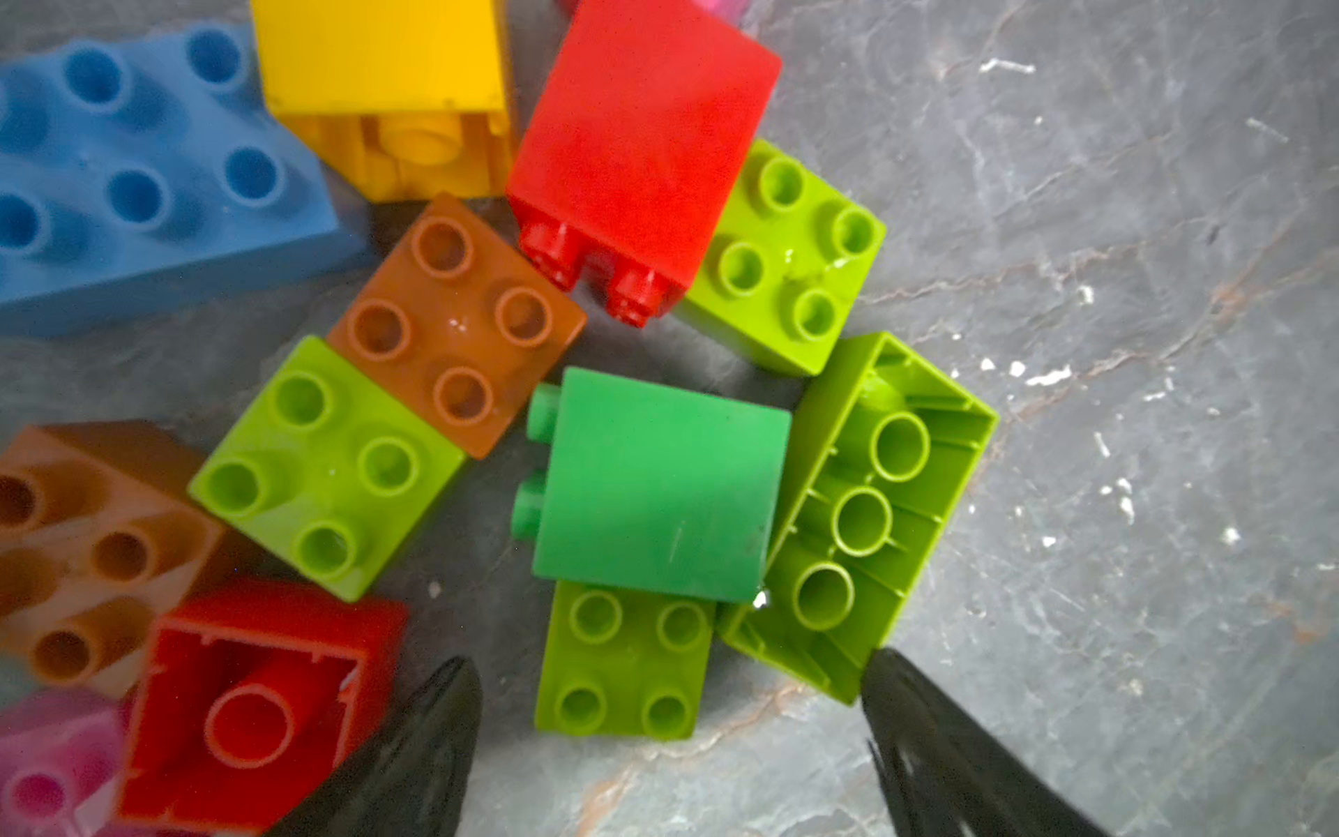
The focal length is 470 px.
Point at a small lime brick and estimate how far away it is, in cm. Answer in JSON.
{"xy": [623, 662], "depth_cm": 8.6}
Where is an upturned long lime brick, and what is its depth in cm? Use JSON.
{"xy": [870, 508], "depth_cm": 9.5}
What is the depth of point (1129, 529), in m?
0.13
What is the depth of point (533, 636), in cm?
10.6
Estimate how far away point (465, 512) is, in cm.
10.2
